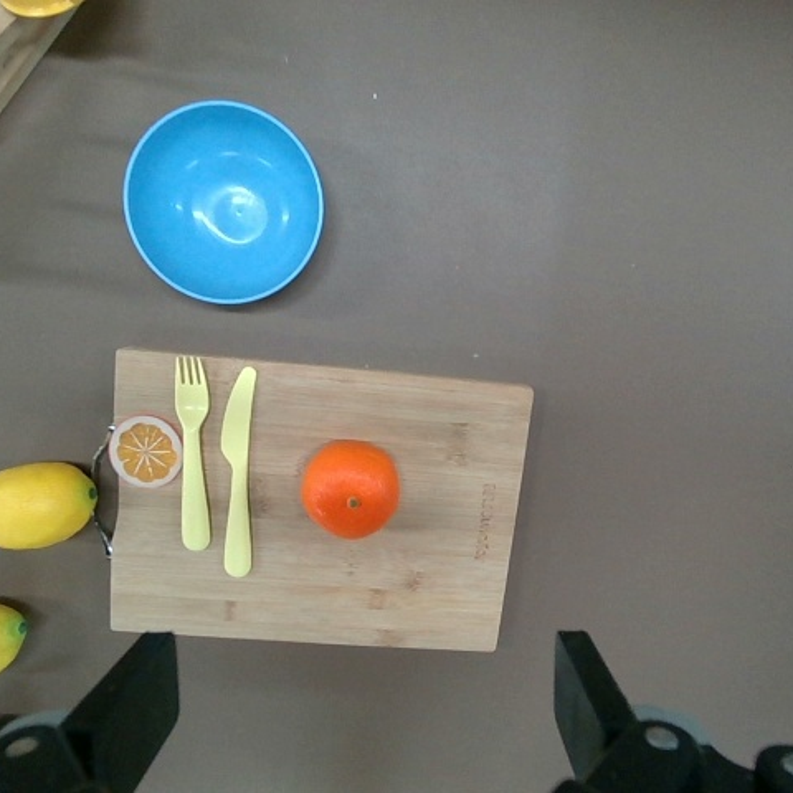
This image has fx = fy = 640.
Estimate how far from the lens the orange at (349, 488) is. Roughly 18.5 inches.
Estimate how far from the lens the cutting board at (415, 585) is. Roughly 21.6 inches.
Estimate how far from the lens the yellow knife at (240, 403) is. Roughly 19.8 inches.
